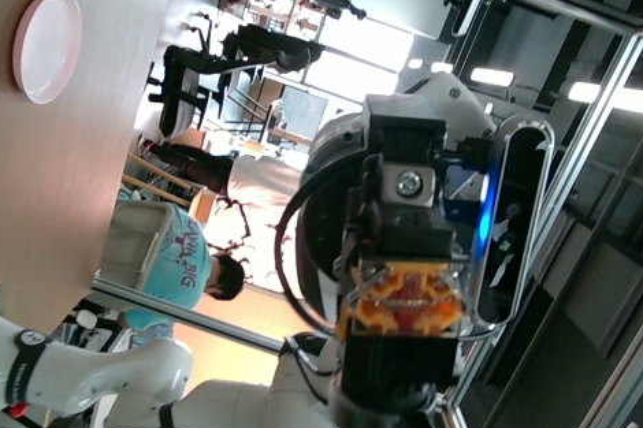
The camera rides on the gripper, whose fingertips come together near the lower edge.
Q: Looking at the wrist camera feed, what's the up/down separation between the orange switch at (404, 301) and the gripper's pointing line?
A: up 4 centimeters
Q: Give me the side offset to the orange switch at (404, 301), measured from the fingertips.
A: right 4 centimeters
Q: What is the depth value of the orange switch at (404, 301)?
A: 13 centimeters
